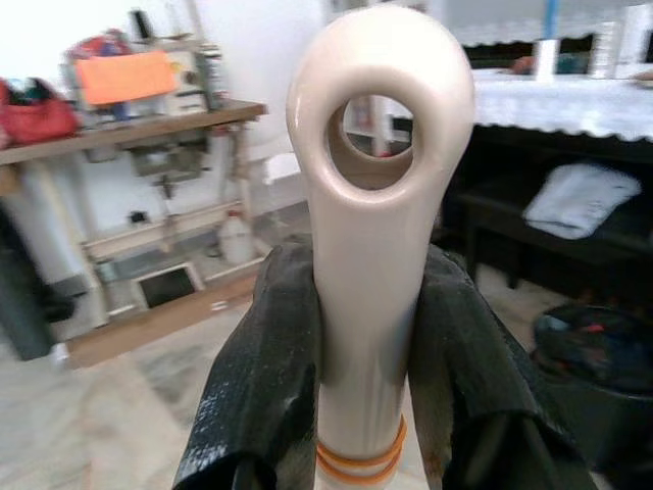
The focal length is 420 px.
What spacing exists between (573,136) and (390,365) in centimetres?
107.9

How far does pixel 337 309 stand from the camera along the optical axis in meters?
0.075

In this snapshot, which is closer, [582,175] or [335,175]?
[335,175]

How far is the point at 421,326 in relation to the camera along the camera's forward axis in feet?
0.252

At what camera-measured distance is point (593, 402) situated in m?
0.855

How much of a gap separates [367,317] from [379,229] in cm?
1.8

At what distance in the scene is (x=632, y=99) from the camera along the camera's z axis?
33.72 inches

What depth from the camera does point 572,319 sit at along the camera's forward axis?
3.019 feet

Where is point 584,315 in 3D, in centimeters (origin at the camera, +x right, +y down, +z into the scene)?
(56.6, 15.9, 92.0)

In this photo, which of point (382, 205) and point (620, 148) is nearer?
point (382, 205)

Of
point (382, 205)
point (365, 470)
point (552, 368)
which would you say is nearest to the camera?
point (382, 205)

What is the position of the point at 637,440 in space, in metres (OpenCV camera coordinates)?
(0.631, 0.402, 0.854)

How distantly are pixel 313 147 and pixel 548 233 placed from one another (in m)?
1.037

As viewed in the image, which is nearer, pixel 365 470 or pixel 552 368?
pixel 365 470

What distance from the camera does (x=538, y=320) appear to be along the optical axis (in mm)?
934

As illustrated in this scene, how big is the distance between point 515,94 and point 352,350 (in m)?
1.136

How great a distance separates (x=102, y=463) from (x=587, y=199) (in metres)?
1.278

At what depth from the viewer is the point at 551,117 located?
38.69 inches

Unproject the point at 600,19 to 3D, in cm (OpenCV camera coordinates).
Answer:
(66.9, -55.3, 102.6)

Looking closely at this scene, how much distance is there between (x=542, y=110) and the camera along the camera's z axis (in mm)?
996

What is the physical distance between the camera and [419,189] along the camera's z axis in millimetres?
63

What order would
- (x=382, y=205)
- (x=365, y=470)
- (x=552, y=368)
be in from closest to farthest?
(x=382, y=205) → (x=365, y=470) → (x=552, y=368)

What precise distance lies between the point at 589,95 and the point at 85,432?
4.818 ft
